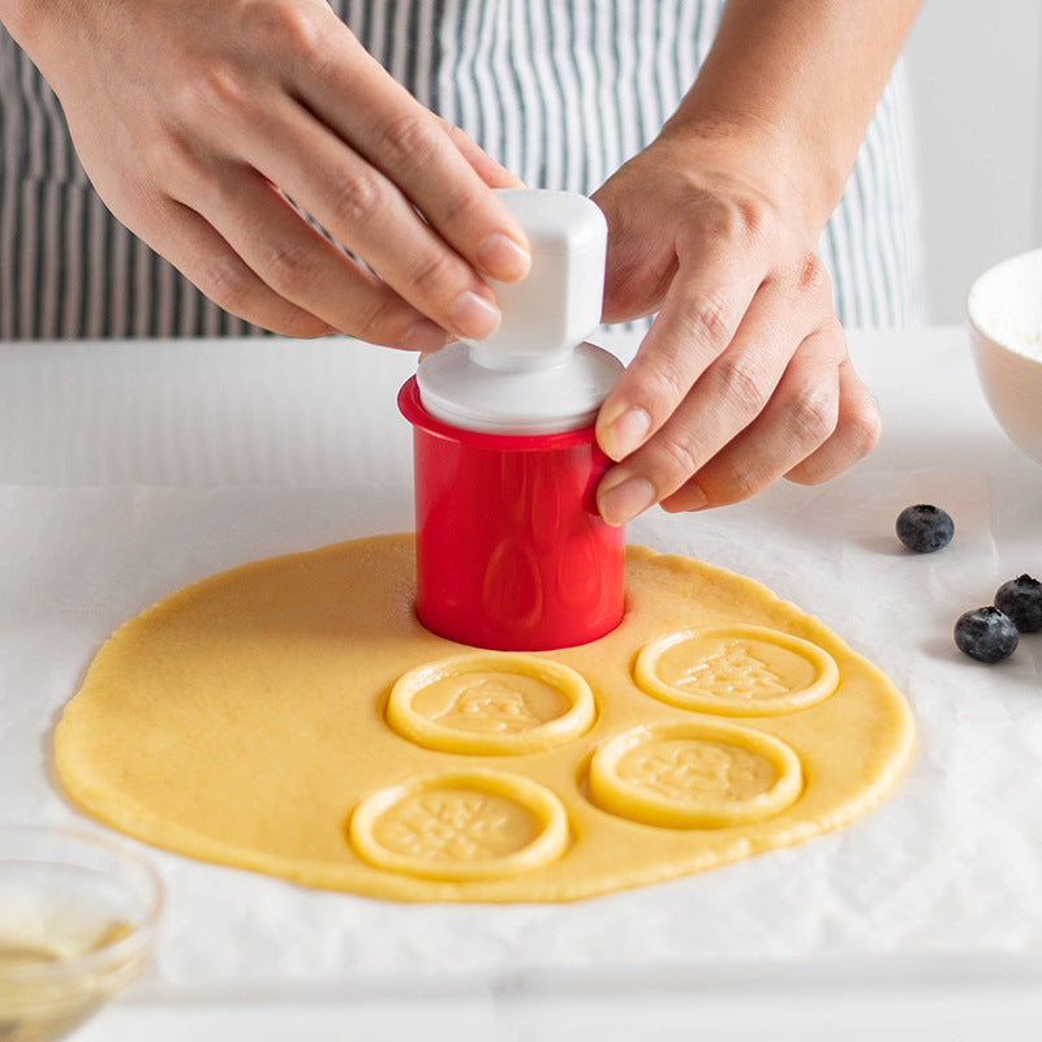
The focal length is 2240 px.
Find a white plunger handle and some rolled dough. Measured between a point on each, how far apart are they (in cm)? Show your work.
White plunger handle: at (549, 281), depth ≈ 62.3 cm
Rolled dough: at (472, 736), depth ≈ 63.0 cm
Gap in the image plane ≈ 12.9 cm
Depth gap = 63.0 - 62.3 = 0.7 cm
Total distance = sqrt(gap in the image plane^2 + depth gap^2) = sqrt(12.9^2 + 0.7^2) = 12.9 cm
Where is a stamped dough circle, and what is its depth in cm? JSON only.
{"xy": [736, 670], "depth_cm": 67.4}
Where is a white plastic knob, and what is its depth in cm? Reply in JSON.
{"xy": [534, 330], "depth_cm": 63.2}
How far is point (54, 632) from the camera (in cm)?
69.5
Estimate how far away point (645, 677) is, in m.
0.66
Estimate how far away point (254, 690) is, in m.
0.66
